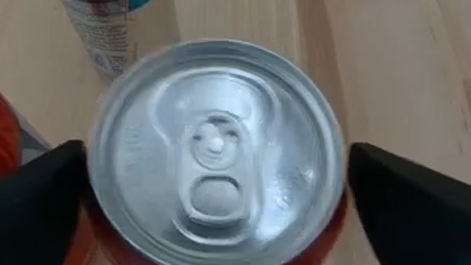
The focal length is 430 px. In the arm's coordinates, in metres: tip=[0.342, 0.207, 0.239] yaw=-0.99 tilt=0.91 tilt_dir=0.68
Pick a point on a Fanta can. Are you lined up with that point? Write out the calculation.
Fanta can: pixel (215, 178)
Going straight down, the gripper lands at: (229, 165)
Gap right in the picture ~ -0.002 m
Gap up in the picture ~ -0.009 m
Picture right, in the arm's axes = (cos(yaw), sin(yaw)) = (cos(-0.99), sin(-0.99)) = (0.549, -0.836)
Picture up, in the arm's axes = (-sin(yaw), cos(yaw)) = (0.836, 0.549)
Move = gap right * picture right + gap up * picture up = -0.002 * (0.549, -0.836) + (-0.009) * (0.836, 0.549) = (-0.009, -0.003) m
Target = tip + move = (0.342, 0.207) + (-0.009, -0.003) = (0.333, 0.204) m
Distance to move = sqrt((-0.009)**2 + (-0.003)**2) = 0.009 m
Lined up (within 0.02 m)? 0.009 < 0.02, so yes
